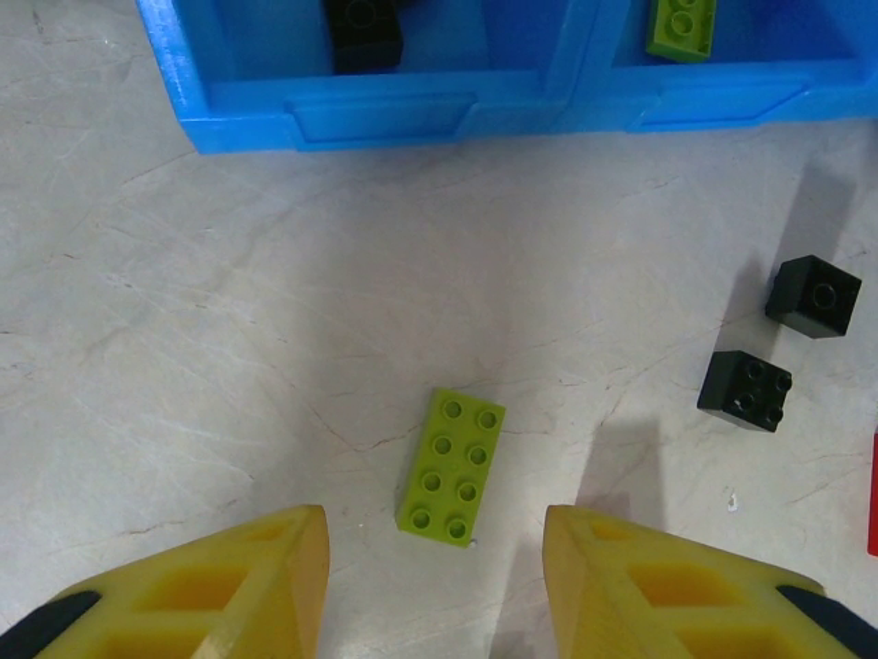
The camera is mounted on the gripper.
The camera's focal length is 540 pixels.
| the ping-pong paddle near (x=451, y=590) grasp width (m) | ping-pong paddle not visible |
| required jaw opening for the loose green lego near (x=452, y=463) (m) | 0.033 |
